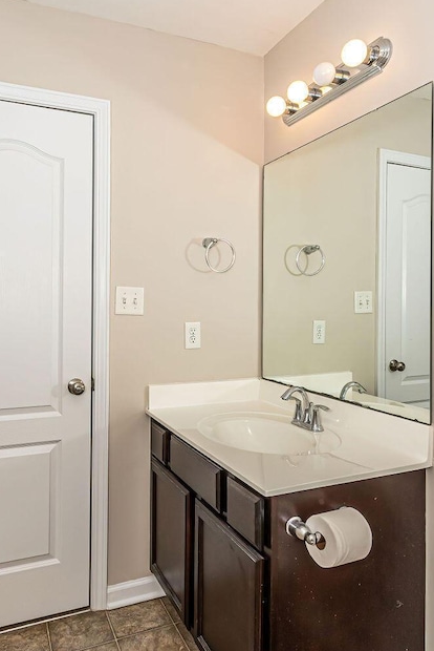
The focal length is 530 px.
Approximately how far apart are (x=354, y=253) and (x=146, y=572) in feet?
5.11

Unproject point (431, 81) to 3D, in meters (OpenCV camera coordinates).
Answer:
(0.63, -0.72, 1.54)

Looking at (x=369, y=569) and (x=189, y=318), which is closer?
(x=369, y=569)

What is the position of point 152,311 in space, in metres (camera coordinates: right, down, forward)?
(-0.27, -0.06, 2.20)

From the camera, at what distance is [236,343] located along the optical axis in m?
2.38

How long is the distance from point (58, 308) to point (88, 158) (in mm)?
613

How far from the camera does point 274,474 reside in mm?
1466

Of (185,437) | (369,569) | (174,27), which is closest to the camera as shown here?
(369,569)

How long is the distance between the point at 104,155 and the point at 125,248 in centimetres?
38

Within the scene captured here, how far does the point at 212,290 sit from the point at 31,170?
886 millimetres

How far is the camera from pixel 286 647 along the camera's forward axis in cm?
139

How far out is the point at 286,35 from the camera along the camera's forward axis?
222 centimetres

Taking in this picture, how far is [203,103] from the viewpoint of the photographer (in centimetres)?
227

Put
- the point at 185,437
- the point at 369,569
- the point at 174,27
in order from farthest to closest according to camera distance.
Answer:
1. the point at 174,27
2. the point at 185,437
3. the point at 369,569

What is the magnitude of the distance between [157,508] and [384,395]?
3.30 ft

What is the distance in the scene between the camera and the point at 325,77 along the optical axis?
1.82 m

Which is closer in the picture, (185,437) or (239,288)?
(185,437)

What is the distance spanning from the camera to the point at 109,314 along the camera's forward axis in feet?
6.96

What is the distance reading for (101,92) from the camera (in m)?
2.08

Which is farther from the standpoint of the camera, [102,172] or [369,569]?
[102,172]

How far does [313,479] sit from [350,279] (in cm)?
79

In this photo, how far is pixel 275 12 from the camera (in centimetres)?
204

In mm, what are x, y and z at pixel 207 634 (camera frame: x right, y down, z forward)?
(-34, 961, 1705)
